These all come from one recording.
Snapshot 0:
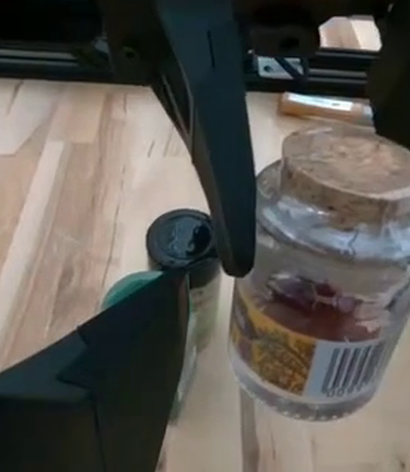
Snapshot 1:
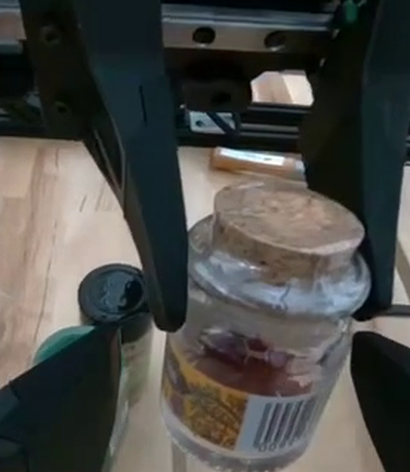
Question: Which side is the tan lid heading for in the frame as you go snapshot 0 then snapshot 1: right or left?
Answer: Left

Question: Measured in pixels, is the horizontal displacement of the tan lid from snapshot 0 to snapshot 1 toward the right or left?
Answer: Left

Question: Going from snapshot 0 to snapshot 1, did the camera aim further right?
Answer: Yes

